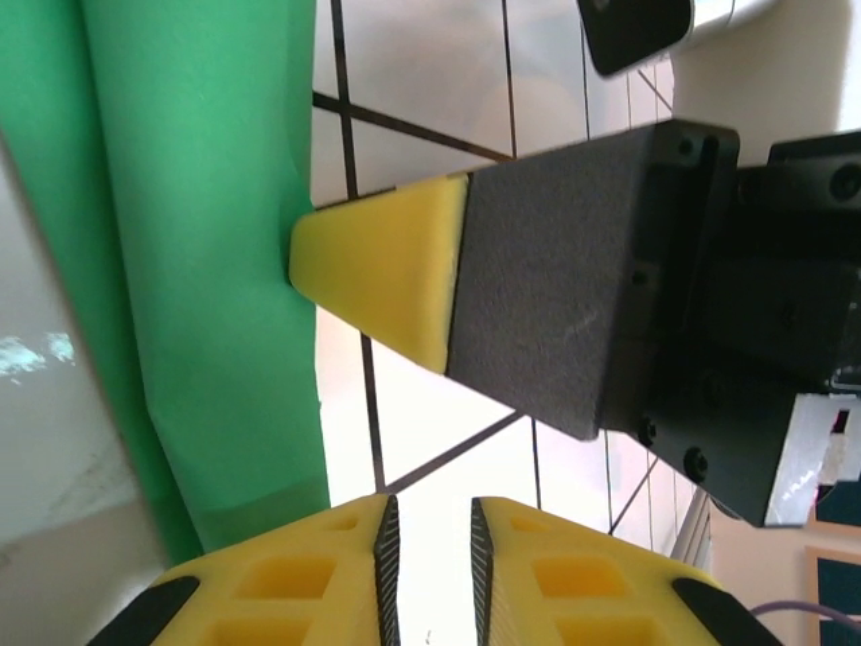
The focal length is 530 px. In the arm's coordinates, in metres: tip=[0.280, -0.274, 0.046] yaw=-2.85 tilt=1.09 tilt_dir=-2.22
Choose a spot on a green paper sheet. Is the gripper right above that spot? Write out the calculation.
Green paper sheet: pixel (205, 81)
Where the gripper would land: (299, 495)
Error right in the image ≈ -0.031 m
Error up in the image ≈ 0.073 m
Image right, in the arm's axes = (cos(yaw), sin(yaw)) = (cos(-2.85), sin(-2.85)) = (-0.958, -0.287)
Image up, in the arm's axes = (-sin(yaw), cos(yaw)) = (0.287, -0.958)
Move = error right × image right + error up × image up = -0.031 × (-0.958, -0.287) + 0.073 × (0.287, -0.958) = (0.051, -0.061) m
New position = tip + move = (0.280, -0.274) + (0.051, -0.061) = (0.331, -0.335) m
Distance to move = √(0.051² + (-0.061)²) = 0.080 m
Lined up (within 0.02 m)? 0.080 ≥ 0.02, so no
